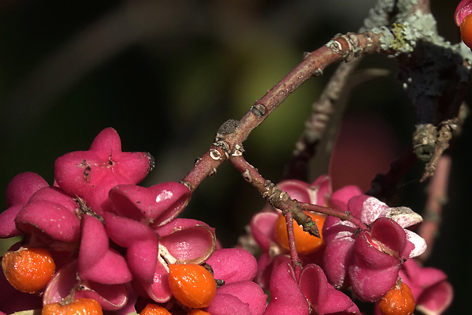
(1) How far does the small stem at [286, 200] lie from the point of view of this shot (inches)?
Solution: 4.9 in
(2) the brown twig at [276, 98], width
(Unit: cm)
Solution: 0.2 cm
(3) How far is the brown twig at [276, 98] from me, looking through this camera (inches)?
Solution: 5.0 in
